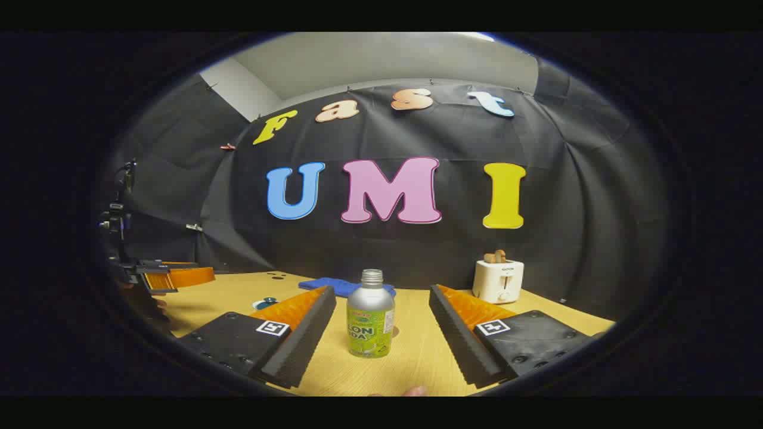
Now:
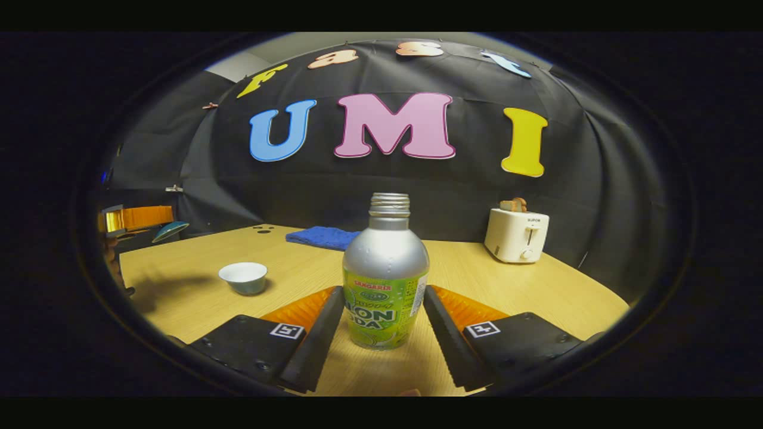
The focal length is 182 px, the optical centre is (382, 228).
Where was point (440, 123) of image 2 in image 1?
[428, 189]
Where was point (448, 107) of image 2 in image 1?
[435, 172]
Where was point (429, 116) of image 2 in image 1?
[419, 183]
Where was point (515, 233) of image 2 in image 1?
[492, 281]
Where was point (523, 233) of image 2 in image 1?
[498, 281]
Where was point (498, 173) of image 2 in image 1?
[481, 229]
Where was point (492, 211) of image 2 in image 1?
[477, 263]
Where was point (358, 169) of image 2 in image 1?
[360, 232]
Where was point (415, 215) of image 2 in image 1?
[408, 271]
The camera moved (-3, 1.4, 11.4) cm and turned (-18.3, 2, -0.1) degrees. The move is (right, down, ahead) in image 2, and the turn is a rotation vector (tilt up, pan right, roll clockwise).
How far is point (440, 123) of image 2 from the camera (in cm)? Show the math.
Same point in image 1: (428, 189)
Lens distortion: too large to triangulate
Depth by eye ~ 43.3 cm
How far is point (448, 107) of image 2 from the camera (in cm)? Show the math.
Same point in image 1: (435, 172)
Lens distortion: too large to triangulate
Depth by eye ~ 40.1 cm
